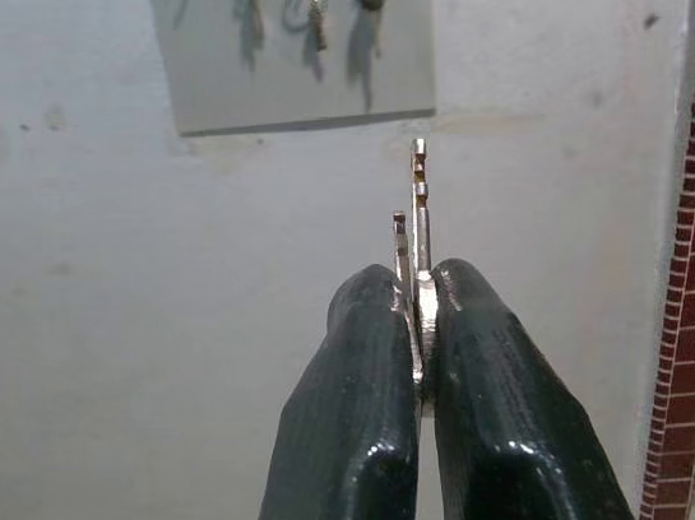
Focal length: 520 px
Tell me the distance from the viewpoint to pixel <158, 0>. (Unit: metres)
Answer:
0.530 m
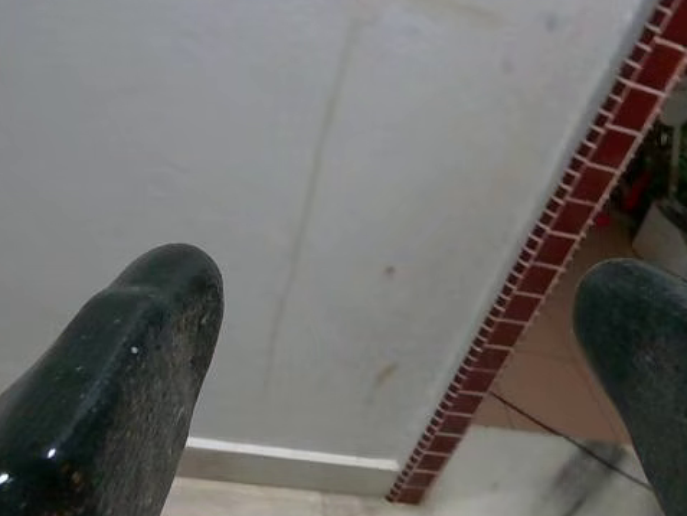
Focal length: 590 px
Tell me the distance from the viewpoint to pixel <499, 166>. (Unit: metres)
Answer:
0.714 m
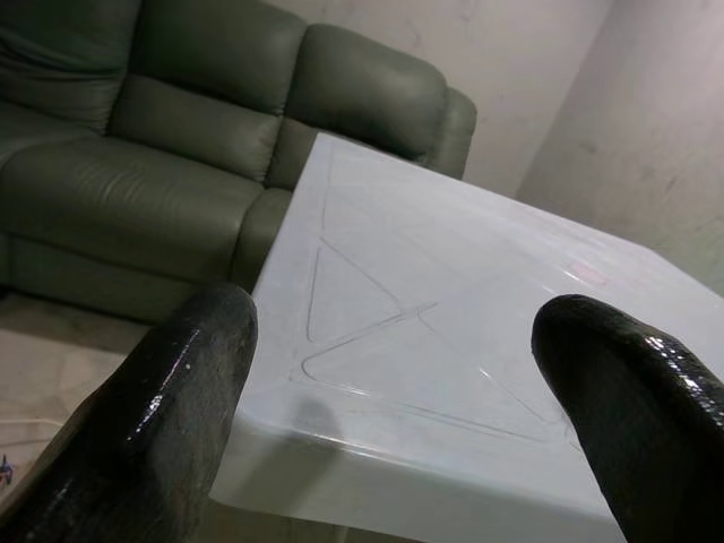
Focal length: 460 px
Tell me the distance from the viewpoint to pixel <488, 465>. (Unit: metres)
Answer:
0.198 m
